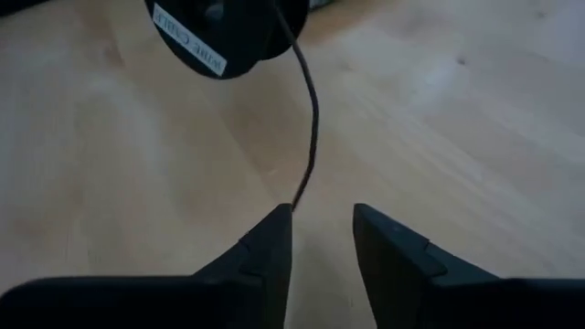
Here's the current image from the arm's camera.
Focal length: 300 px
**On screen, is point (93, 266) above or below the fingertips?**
Point (93, 266) appears below the fingertips in the camera image.

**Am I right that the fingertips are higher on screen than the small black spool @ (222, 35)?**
No.

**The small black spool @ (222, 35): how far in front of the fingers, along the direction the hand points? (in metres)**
About 0.041 m.

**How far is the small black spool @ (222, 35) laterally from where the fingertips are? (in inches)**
Approximately 1.6 in left.

